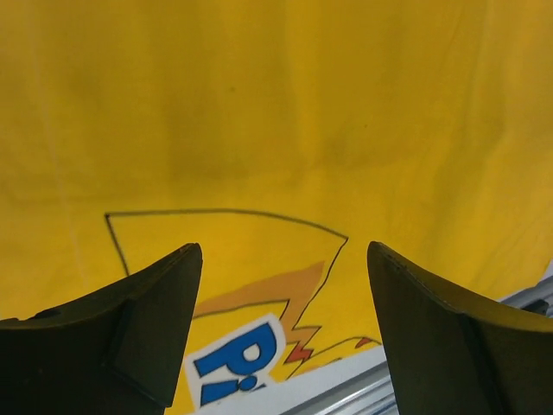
Not the pixel distance, the real one: how far is the point at 319,394 from the point at 110,277?
(1) 36.9 cm (2) 25.9 cm (3) 18.1 cm
Answer:
2
Not the pixel distance, the real one: how far is the point at 346,275 from the point at 440,124?
(1) 3.6 cm (2) 13.7 cm (3) 26.7 cm (4) 7.1 cm
Answer:
2
Not the pixel distance, the real one: how far is the point at 245,251 from the point at 138,221?
(1) 11.3 cm (2) 7.1 cm
Answer:
2
From this vantage point, how far off is the point at 440,124?
(1) 41.1 cm (2) 25.0 cm (3) 15.2 cm
Answer:
2
What distance is the point at 245,251 from the camera at?
(1) 43.4 cm (2) 22.7 cm
Answer:
2
What distance is the point at 110,277 from the camera at?
(1) 36.7 cm (2) 19.5 cm
Answer:
2
quick q: the point at 346,275 under 70 cm from the cam?
(1) Yes (2) No
Answer:
1
